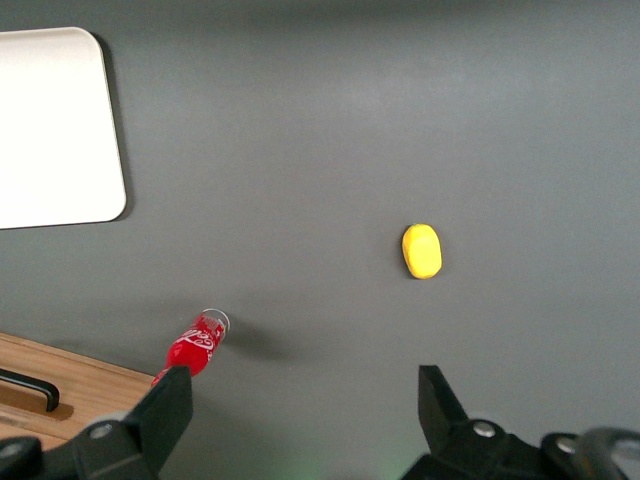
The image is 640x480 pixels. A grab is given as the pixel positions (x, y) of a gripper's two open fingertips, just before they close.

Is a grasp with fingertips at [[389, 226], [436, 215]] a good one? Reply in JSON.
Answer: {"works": false, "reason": "slips"}

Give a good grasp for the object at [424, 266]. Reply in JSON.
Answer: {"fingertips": [[396, 255], [442, 243]]}

